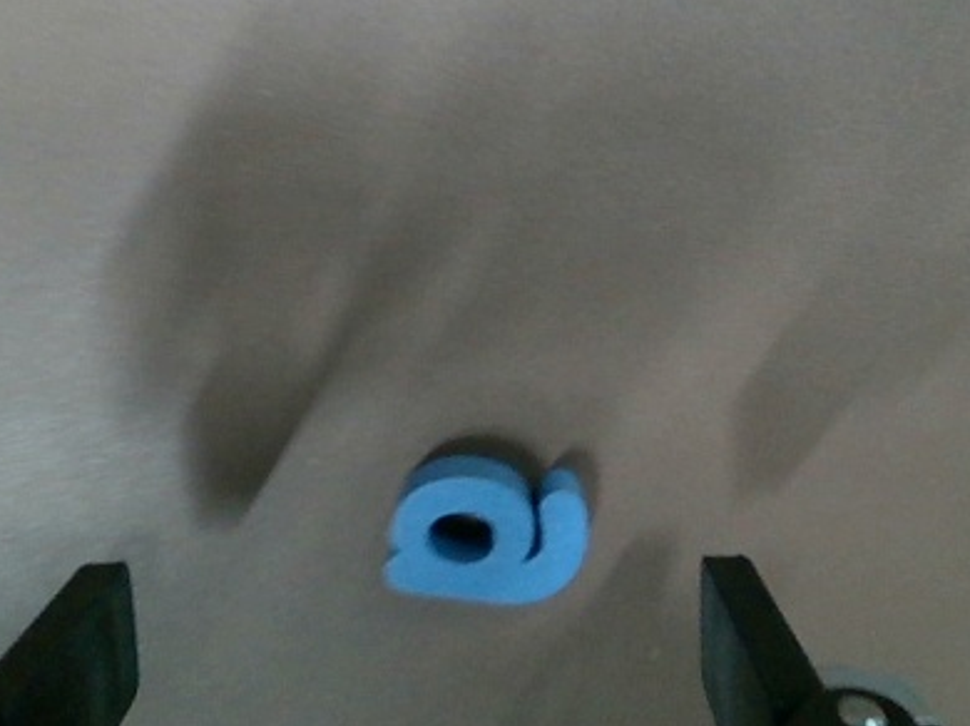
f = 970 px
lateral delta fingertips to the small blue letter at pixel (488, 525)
right 1.2 cm
